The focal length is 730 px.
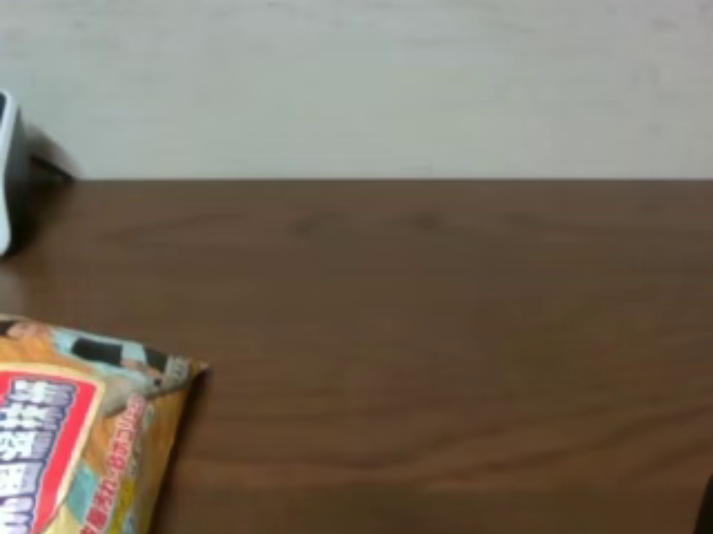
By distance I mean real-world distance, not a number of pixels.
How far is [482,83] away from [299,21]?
0.15m

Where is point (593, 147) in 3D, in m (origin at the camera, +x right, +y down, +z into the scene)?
(0.197, -0.099, 0.617)

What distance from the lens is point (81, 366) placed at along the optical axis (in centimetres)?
30.8

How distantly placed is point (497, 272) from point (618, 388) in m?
0.13

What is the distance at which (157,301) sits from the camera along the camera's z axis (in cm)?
44.3

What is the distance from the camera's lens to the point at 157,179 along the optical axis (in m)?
0.61

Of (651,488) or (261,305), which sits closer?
(651,488)

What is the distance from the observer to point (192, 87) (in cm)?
57.1

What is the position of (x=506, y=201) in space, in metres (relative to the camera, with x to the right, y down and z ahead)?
(0.118, -0.052, 0.582)

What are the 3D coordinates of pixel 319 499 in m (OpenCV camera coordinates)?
(-0.016, 0.102, 0.313)

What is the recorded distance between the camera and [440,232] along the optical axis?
533 mm

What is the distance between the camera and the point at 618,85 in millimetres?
593

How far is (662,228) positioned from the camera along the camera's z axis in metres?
0.55

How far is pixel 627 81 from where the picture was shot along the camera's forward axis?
1.939 ft

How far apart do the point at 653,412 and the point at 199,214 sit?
13.56 inches

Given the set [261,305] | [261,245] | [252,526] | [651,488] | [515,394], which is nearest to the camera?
[252,526]

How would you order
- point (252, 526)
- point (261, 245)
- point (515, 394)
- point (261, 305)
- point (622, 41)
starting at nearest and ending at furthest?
1. point (252, 526)
2. point (515, 394)
3. point (261, 305)
4. point (261, 245)
5. point (622, 41)

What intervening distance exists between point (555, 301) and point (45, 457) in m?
0.31

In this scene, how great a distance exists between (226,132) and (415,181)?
16.2 cm

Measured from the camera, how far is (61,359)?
1.015 ft

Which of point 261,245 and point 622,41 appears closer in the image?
point 261,245

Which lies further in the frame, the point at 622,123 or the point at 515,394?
the point at 622,123

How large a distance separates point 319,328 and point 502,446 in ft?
0.43
